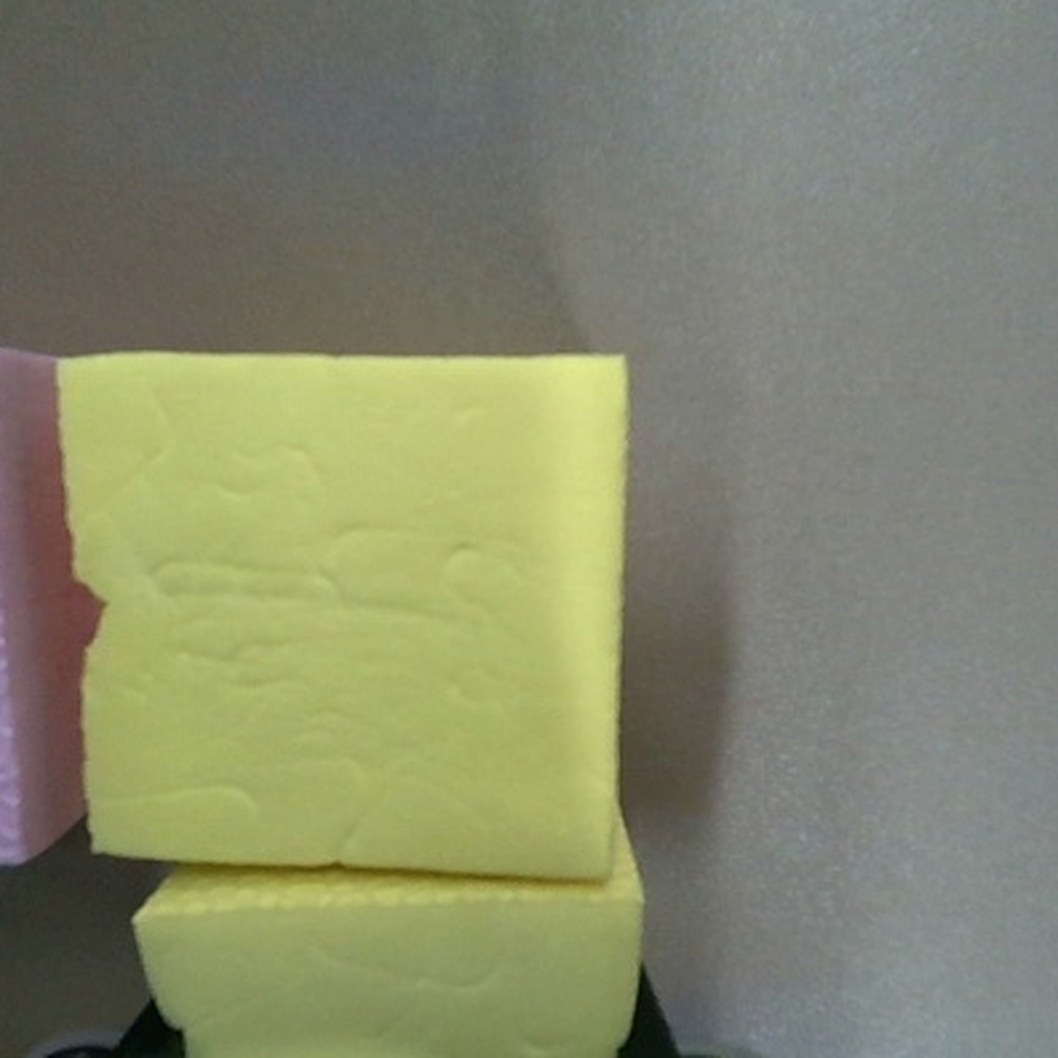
Check whether the width of the yellow block at 354,559 is under 24 mm. Return a boolean. Answer: False
Give the depth of the yellow block at 354,559 relative to the camera. In millimeters, please. Reply in plain English. Answer: Roughly 114 mm.
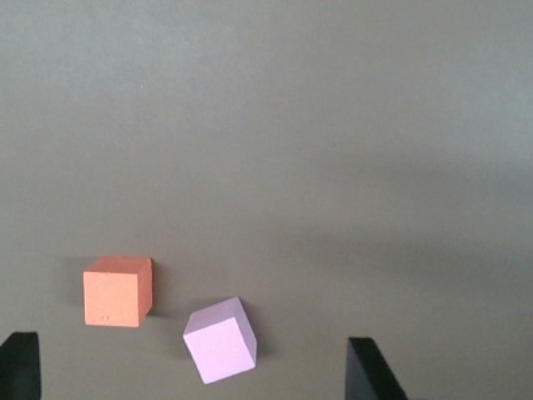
Check whether the width of the orange block at 119,282 is under 100 mm. Return a boolean. Answer: True
Give the depth of the light purple block at 217,336 relative to the camera. In millimeters, please. Reply in plain English. Answer: Roughly 551 mm.
